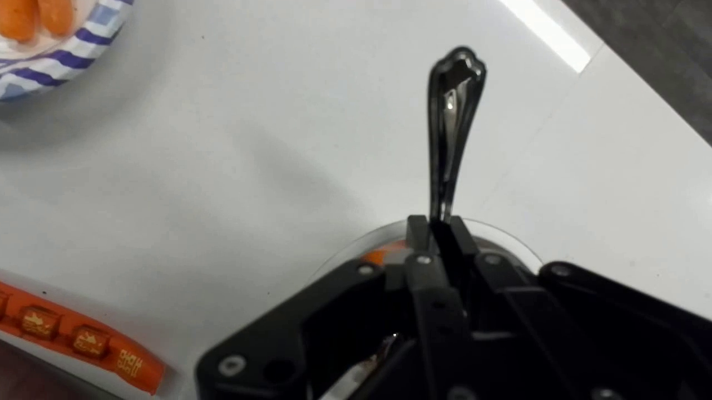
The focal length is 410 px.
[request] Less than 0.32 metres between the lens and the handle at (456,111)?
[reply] yes
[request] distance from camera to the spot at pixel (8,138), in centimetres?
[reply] 21.1 centimetres
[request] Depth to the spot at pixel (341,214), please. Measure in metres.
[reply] 0.245 metres
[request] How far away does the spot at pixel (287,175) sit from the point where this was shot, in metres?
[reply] 0.236 metres
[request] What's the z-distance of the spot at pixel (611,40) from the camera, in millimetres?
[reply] 1163 millimetres
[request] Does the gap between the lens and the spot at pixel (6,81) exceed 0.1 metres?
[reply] yes
